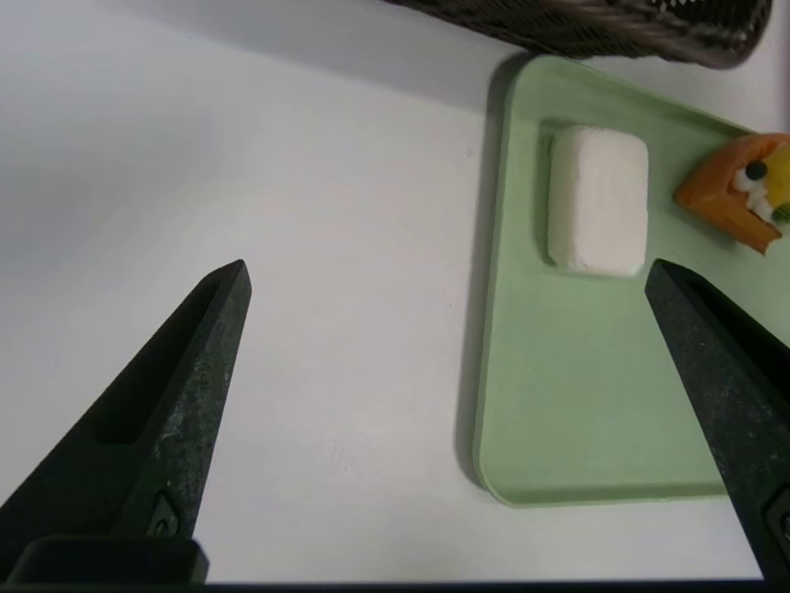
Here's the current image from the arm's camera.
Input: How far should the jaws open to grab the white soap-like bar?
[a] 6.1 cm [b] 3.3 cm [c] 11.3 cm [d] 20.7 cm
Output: a
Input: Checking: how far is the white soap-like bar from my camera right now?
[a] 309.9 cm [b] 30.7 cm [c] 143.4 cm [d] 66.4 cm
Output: b
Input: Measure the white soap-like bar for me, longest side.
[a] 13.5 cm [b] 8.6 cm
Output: b
